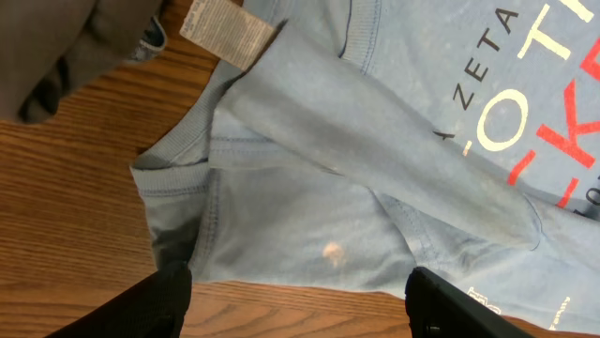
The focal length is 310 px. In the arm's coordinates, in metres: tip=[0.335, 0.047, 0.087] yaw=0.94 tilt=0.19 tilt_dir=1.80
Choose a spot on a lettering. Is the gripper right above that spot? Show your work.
Lettering: at (511, 94)
Spot straight below the gripper: (280, 178)
Error right in the image ≈ 0.145 m
Error up in the image ≈ 0.049 m
Image right, in the arm's axes = (cos(yaw), sin(yaw)) = (cos(0.94), sin(0.94)) = (0.590, 0.808)
Image up, in the arm's axes = (-sin(yaw), cos(yaw)) = (-0.808, 0.590)
Move = error right × image right + error up × image up = 0.145 × (0.590, 0.808) + 0.049 × (-0.808, 0.590) = (0.046, 0.146) m
Goal = tip + move = (0.335, 0.047) + (0.046, 0.146) = (0.381, 0.193) m
Length of the move = √(0.046² + 0.146²) = 0.153 m
Lined up (within 0.02 m)? 0.153 ≥ 0.02, so no
